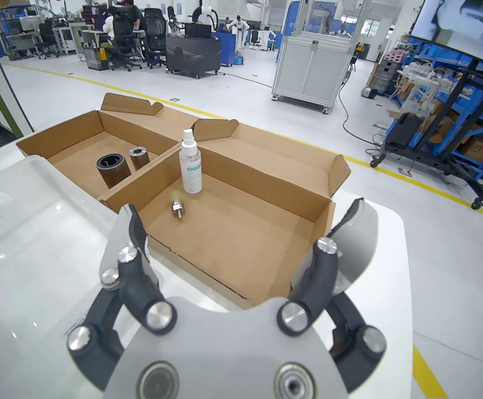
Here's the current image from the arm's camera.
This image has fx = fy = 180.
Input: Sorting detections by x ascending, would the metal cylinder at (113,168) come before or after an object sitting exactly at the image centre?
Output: Before.
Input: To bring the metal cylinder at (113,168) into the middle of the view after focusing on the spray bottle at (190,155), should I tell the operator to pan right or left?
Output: Left.
